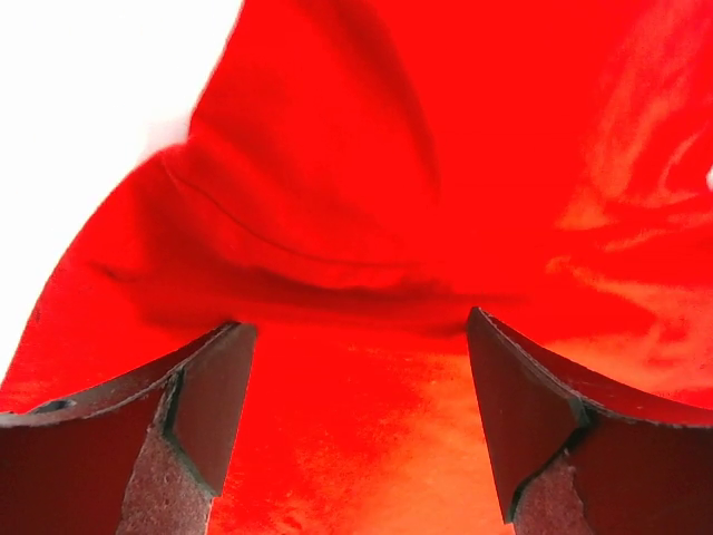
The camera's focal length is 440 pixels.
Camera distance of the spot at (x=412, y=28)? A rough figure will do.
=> 5 inches
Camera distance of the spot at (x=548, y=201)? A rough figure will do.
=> 6 inches
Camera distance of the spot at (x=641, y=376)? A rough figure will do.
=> 7 inches
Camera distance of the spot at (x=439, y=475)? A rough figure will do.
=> 8 inches
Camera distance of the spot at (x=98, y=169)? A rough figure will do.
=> 5 inches
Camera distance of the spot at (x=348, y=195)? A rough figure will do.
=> 5 inches
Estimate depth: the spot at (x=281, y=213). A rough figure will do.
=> 5 inches
